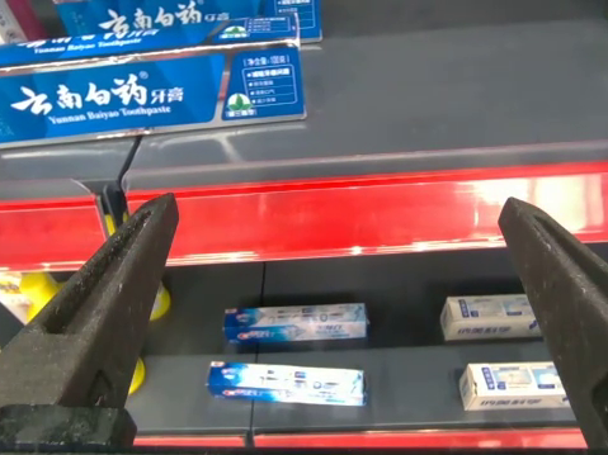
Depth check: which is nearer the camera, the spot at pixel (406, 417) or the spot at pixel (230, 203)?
spot at pixel (230, 203)
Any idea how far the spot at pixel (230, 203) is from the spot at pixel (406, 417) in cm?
44.3
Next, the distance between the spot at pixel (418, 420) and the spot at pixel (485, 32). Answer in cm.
44.9
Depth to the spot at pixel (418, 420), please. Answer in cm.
52.4
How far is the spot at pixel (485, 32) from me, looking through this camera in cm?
30.4
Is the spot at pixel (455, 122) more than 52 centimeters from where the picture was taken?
No.
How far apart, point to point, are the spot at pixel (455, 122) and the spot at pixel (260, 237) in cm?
12.2
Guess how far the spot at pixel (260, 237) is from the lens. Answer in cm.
21.2
